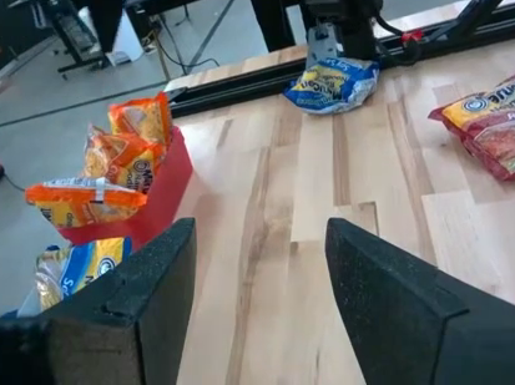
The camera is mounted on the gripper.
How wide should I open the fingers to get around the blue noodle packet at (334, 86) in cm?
11.9
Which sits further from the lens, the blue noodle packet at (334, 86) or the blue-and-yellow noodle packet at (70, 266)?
blue noodle packet
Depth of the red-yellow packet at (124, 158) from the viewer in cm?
50.4
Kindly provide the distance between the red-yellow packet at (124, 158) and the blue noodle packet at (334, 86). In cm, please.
31.0
